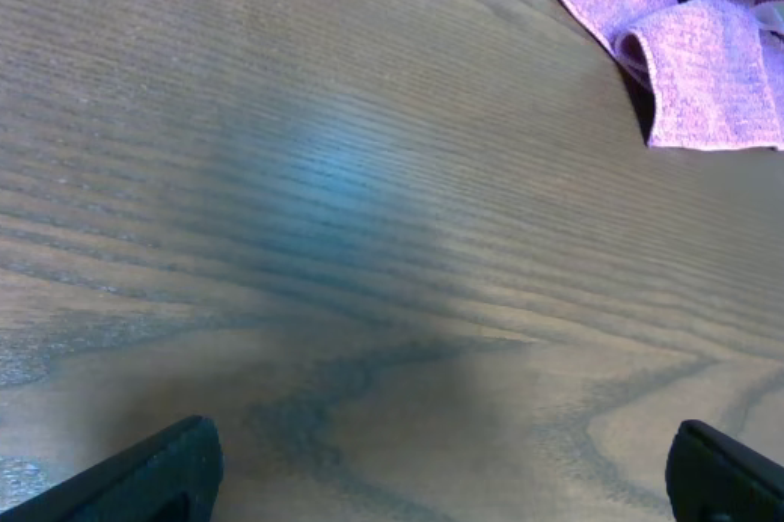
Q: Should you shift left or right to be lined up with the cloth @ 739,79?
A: Right for the cloth @ 739,79.
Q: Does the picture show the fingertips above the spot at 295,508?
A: Yes.
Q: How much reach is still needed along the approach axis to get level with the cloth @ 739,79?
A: Still 29.1 cm.
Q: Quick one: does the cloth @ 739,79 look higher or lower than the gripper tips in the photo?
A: In the photo, the cloth @ 739,79 appears higher than the gripper tips.
